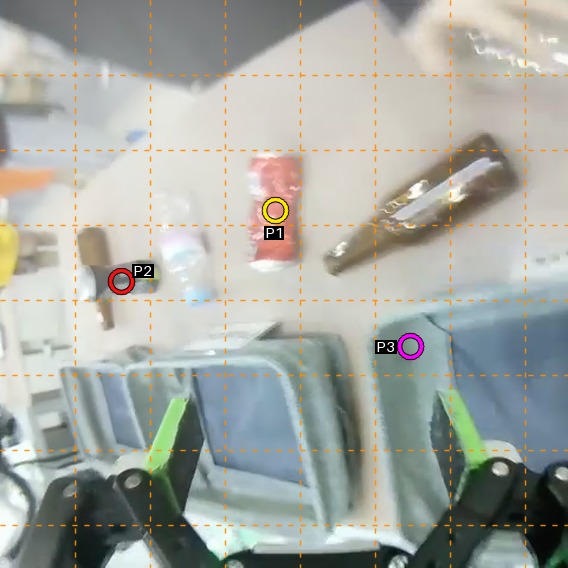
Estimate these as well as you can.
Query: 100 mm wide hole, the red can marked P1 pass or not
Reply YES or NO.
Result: YES
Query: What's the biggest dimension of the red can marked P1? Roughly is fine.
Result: 124 mm
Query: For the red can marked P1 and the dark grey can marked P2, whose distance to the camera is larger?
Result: the dark grey can
